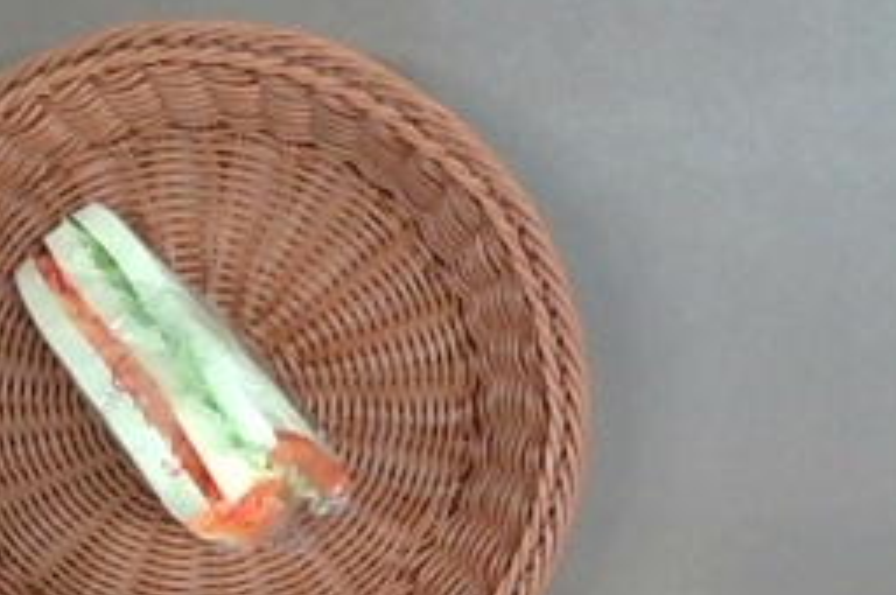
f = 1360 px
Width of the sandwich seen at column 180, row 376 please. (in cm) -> 5.5
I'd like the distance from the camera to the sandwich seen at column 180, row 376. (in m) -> 0.466
